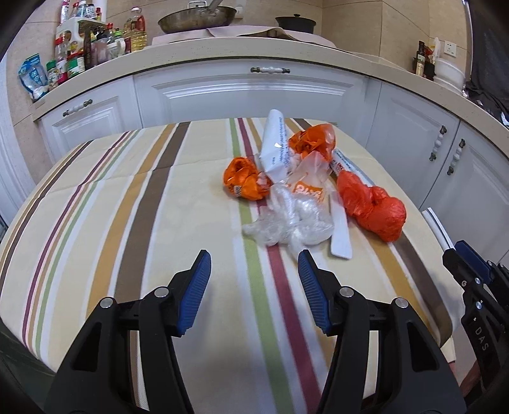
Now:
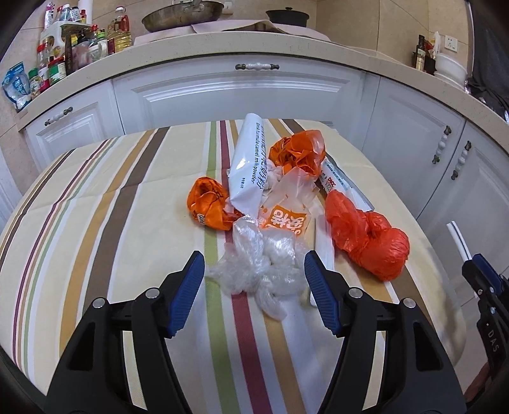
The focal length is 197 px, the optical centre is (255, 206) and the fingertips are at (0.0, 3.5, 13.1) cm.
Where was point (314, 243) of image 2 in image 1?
[329, 211]
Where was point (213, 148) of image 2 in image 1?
[236, 140]
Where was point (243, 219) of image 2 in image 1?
[278, 183]
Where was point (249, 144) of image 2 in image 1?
[275, 133]
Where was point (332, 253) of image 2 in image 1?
[345, 219]
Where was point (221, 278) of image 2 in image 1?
[258, 233]
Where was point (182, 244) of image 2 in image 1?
[219, 212]
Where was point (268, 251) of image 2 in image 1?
[298, 208]
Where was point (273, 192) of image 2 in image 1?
[294, 173]
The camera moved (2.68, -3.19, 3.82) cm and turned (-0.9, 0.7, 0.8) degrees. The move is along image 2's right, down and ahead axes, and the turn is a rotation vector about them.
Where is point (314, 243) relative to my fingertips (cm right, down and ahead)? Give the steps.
Same point in image 1: (329, 211)
Lens distortion: small
Without the rotation = (329, 211) rotated by (0.9, -0.7, -0.8) degrees = (326, 207)
Shift in y = 207 − 243 = -36 px
Pixels from centre = 207 − 206 = 1 px
Depth = (focal length × move down − pixels from centre × move ahead) ÷ shift = (197 × (-3.19) − 1 × 3.82) ÷ (-36) = (-628.43 − 3.82) ÷ (-36) = -632.25 ÷ (-36) = 17.6 cm
Right of the camera ≈ 5.5 cm
Down from the camera ≈ 3.4 cm
Offset = (right, down, depth) − fingertips = (5.5, 3.4, 17.6) − (0.0, 3.5, 13.1) = (5.5, -0.1, 4.5) cm
Between the fingers? no
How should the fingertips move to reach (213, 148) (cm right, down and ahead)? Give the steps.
Same point in image 1: (236, 140)
Lens distortion: small
Without the rotation = (236, 140) rotated by (0.9, -0.7, -0.8) degrees = (233, 137)
Shift in x = 233 − 213 = 20 px
Pixels from centre = 233 − 255 = -22 px
Depth = (focal length × move right − pixels from centre × move ahead) ÷ shift = (197 × 2.68 − (-22) × 3.82) ÷ 20 = (527.96 − (-84.04)) ÷ 20 = 612 ÷ 20 = 30.6 cm
Right of the camera ≈ -6.8 cm
Down from the camera ≈ -9.4 cm
Offset = (right, down, depth) − fingertips = (-6.8, -9.4, 30.6) − (0.0, 3.5, 13.1) = (-6.8, -12.9, 17.5) cm
Between the fingers? no
